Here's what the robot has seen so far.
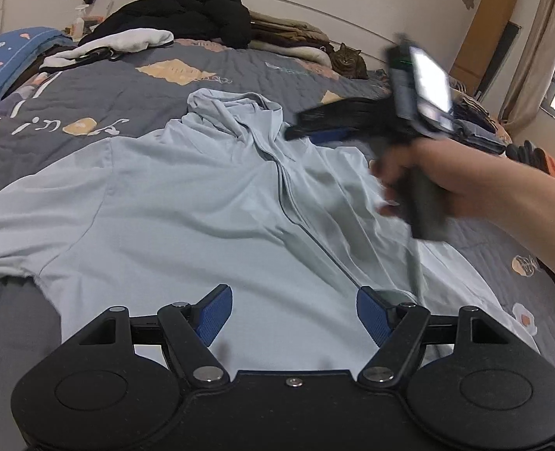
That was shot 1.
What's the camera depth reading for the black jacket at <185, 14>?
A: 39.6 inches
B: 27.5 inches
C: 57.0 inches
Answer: A
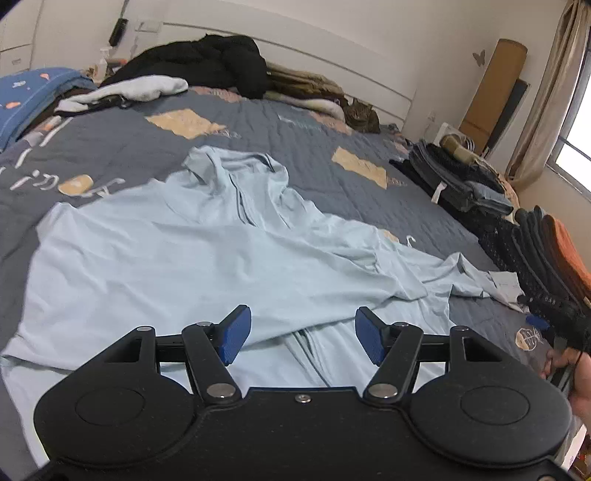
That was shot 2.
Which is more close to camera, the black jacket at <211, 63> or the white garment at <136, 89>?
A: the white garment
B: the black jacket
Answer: A
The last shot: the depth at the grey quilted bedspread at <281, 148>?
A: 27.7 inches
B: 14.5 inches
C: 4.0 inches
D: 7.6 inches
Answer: A
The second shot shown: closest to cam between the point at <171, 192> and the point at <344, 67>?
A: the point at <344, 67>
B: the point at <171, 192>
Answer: B
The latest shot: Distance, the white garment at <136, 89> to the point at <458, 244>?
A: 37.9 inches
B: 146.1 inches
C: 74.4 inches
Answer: A
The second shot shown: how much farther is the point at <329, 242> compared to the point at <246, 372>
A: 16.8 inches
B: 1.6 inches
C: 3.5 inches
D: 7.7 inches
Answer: D
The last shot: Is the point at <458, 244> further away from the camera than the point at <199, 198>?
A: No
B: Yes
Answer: B
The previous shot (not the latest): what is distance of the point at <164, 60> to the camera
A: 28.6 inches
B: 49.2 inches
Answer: A
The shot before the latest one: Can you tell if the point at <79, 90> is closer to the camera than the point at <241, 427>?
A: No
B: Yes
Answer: A
